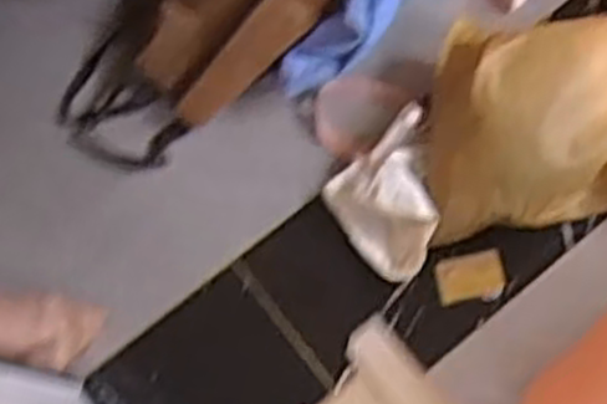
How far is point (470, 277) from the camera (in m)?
1.387
